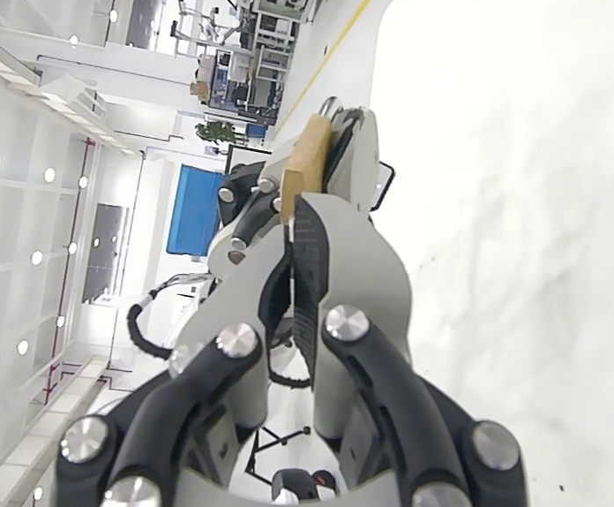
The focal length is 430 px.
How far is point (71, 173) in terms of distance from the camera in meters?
5.809

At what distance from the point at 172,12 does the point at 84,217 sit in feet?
11.065

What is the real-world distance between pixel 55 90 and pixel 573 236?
17.698 ft

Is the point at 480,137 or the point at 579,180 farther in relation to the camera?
the point at 480,137

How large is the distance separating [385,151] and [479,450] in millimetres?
485

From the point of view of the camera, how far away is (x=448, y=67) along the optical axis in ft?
1.297

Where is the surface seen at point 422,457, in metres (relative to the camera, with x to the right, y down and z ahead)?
(0.018, 0.031, 0.067)

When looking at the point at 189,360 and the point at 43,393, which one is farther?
the point at 43,393

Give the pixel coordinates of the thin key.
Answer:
(292,233)

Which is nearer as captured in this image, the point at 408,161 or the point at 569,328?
the point at 569,328

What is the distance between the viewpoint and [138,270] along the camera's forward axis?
20.214ft

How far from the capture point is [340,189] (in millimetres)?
163

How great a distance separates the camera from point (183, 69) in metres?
4.971

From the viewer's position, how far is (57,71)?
4312 millimetres

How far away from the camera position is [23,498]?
462.9 cm

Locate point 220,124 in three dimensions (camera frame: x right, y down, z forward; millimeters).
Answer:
(-1183, -1856, 5820)

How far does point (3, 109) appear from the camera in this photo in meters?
4.179

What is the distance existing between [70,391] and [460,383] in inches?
258.98
